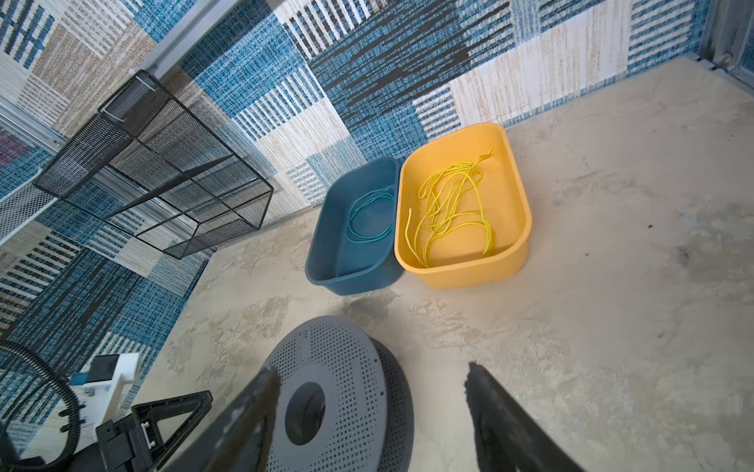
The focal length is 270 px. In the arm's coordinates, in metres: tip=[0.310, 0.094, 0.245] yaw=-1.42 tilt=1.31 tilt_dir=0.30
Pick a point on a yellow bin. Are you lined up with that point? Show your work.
Yellow bin: pixel (459, 268)
Where the gripper would land if it went straight down: (500, 467)
Error right in the picture ~ 0.023 m, ignoring height (the point only appears left of the landing spot because of the viewpoint)
Error up in the picture ~ 0.153 m
Picture right, in the arm's axes = (cos(yaw), sin(yaw)) = (cos(-1.42), sin(-1.42)) = (0.150, -0.989)
Picture up, in the arm's axes = (-sin(yaw), cos(yaw)) = (0.989, 0.150)
Move = error right * picture right + error up * picture up = 0.023 * (0.150, -0.989) + 0.153 * (0.989, 0.150) = (0.155, 0.000) m
Goal = tip + move = (0.310, 0.094) + (0.155, 0.000) = (0.465, 0.094) m
Distance to move = sqrt(0.155**2 + 0.000**2) = 0.155 m
Lined up (within 0.02 m)? 0.155 >= 0.02, so no
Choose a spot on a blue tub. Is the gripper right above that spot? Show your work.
Blue tub: pixel (359, 274)
Where the gripper would land if it went straight down: (500, 467)
Error right in the picture ~ -0.104 m
Error up in the picture ~ 0.192 m
Picture right, in the arm's axes = (cos(yaw), sin(yaw)) = (cos(-1.42), sin(-1.42)) = (0.150, -0.989)
Picture up, in the arm's axes = (-sin(yaw), cos(yaw)) = (0.989, 0.150)
Move = error right * picture right + error up * picture up = -0.104 * (0.150, -0.989) + 0.192 * (0.989, 0.150) = (0.174, 0.132) m
Goal = tip + move = (0.310, 0.094) + (0.174, 0.132) = (0.484, 0.226) m
Distance to move = sqrt(0.174**2 + 0.132**2) = 0.218 m
Lined up (within 0.02 m)? 0.218 >= 0.02, so no
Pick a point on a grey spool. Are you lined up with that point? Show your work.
Grey spool: pixel (344, 415)
Where the gripper would land if it went straight down: (500, 467)
Error right in the picture ~ -0.122 m
Error up in the picture ~ 0.040 m
Picture right, in the arm's axes = (cos(yaw), sin(yaw)) = (cos(-1.42), sin(-1.42)) = (0.150, -0.989)
Picture up, in the arm's axes = (-sin(yaw), cos(yaw)) = (0.989, 0.150)
Move = error right * picture right + error up * picture up = -0.122 * (0.150, -0.989) + 0.040 * (0.989, 0.150) = (0.021, 0.127) m
Goal = tip + move = (0.310, 0.094) + (0.021, 0.127) = (0.331, 0.221) m
Distance to move = sqrt(0.021**2 + 0.127**2) = 0.129 m
Lined up (within 0.02 m)? 0.129 >= 0.02, so no
